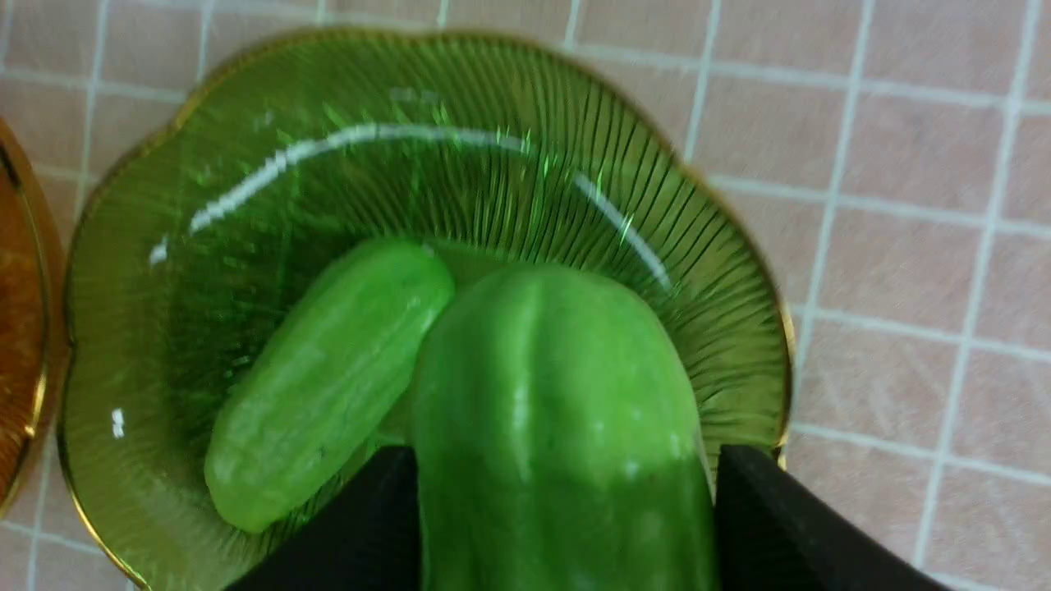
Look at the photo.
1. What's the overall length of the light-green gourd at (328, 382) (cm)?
11.5 centimetres.
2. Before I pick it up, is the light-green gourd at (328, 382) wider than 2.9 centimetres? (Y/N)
Y.
